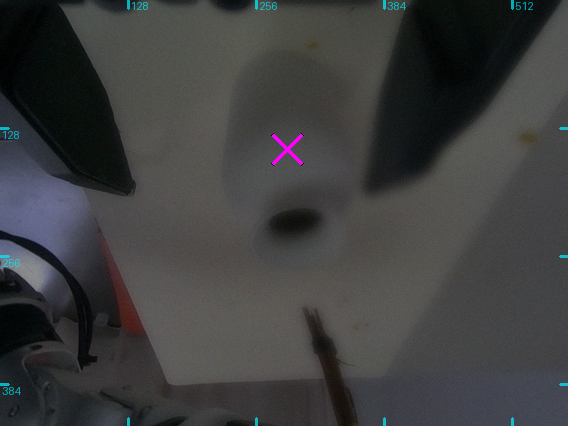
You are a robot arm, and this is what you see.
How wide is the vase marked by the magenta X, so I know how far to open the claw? Maybe 7.0 cm.
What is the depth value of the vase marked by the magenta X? It's 16.6 cm away.
